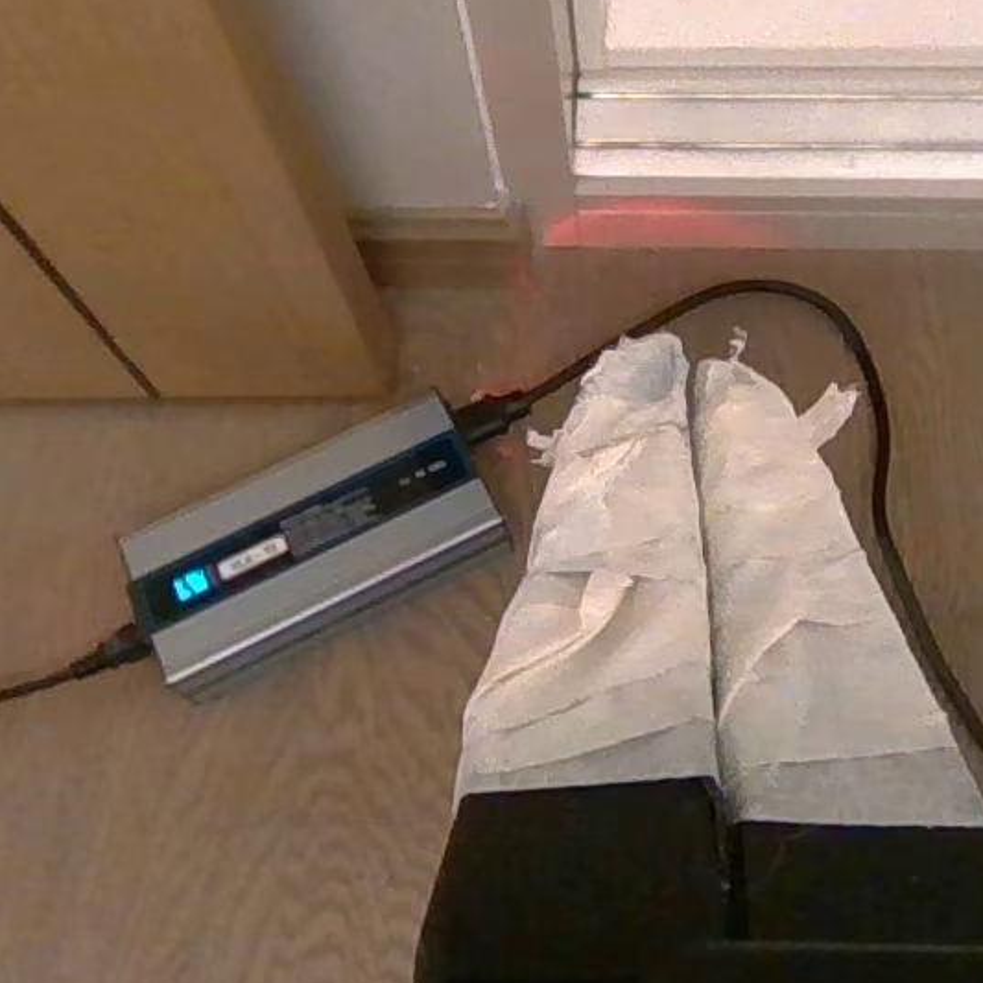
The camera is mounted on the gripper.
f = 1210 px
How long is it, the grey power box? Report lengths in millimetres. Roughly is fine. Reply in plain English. In real life, the grey power box is about 208 mm long.
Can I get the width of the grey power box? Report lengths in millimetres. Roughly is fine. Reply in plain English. A grasp on the grey power box requires a jaw opening of about 101 mm.
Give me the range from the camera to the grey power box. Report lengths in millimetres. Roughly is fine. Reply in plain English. Measured from the camera, the grey power box is 706 mm away.
